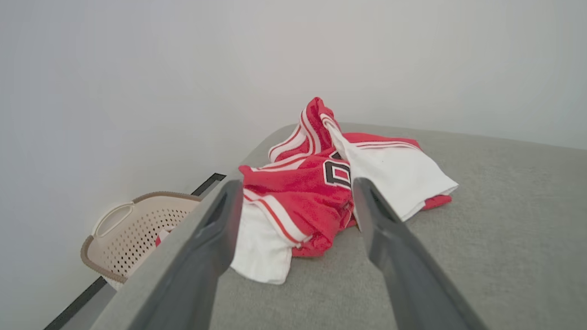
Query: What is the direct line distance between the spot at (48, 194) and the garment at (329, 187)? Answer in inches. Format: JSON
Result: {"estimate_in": 30.0}
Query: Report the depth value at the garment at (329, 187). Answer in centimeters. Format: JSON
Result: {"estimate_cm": 27.7}
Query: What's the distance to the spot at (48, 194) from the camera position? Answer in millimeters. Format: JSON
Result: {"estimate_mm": 683}
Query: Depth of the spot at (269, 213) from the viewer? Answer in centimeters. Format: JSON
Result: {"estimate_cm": 28.3}
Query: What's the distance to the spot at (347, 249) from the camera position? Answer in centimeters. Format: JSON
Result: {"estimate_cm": 27.5}
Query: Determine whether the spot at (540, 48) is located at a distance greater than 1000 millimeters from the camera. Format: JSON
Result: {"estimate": false}
